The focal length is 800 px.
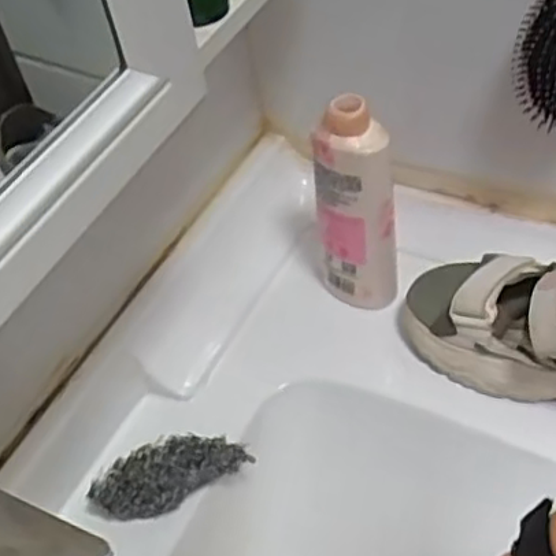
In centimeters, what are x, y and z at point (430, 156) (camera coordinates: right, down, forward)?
(14.6, -11.6, 75.7)

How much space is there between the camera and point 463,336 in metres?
0.602

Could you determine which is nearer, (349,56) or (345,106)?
(345,106)

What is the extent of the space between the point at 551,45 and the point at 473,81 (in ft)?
0.636

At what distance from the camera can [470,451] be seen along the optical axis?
0.617m

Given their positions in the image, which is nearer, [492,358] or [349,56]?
[492,358]

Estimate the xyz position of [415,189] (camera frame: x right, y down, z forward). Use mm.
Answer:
(130, -83, 749)

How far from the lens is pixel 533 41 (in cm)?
54.6

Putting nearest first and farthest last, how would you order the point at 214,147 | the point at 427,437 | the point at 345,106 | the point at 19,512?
1. the point at 19,512
2. the point at 345,106
3. the point at 427,437
4. the point at 214,147

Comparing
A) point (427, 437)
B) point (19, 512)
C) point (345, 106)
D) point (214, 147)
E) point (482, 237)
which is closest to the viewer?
point (19, 512)

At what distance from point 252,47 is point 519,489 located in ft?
1.398

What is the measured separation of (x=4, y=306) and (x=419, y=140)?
47.8 cm

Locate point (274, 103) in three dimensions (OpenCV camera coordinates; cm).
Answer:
(-0.2, -16.3, 74.9)

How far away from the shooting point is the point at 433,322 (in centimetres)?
63.1

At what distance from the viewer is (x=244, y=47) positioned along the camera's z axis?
0.692 m

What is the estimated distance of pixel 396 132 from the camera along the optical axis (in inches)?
29.44

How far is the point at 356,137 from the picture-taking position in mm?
576

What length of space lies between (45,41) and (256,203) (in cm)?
32.8

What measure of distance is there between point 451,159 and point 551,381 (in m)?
0.257

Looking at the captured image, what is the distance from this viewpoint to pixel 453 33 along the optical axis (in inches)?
26.60

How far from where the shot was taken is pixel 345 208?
2.026ft

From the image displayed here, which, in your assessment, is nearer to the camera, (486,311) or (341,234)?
(486,311)

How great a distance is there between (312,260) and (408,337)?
14.1cm
